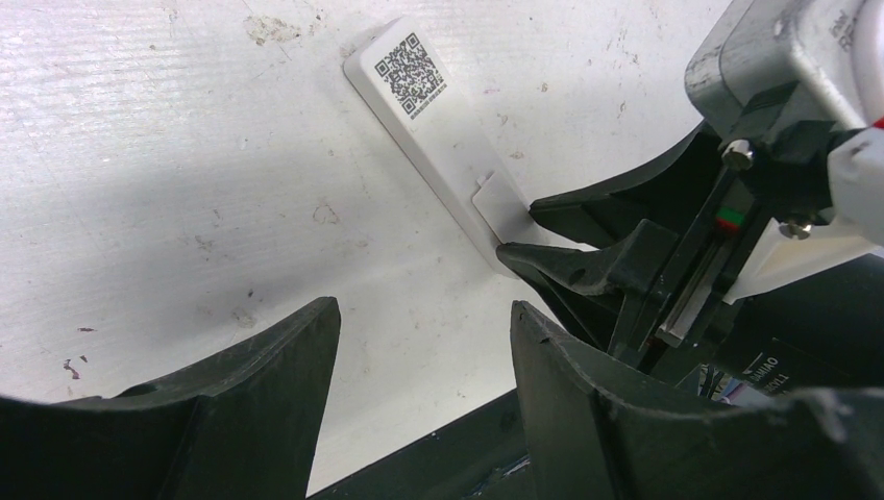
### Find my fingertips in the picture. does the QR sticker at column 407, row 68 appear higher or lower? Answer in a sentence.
The QR sticker at column 407, row 68 is higher in the picture.

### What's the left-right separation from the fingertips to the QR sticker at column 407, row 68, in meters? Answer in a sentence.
My estimate is 0.010 m to the left.

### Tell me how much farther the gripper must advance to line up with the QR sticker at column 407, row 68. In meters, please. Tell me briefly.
0.107 m in the pointing direction.

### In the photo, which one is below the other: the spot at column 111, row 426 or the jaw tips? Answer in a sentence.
The spot at column 111, row 426 appears below the jaw tips in the photo.

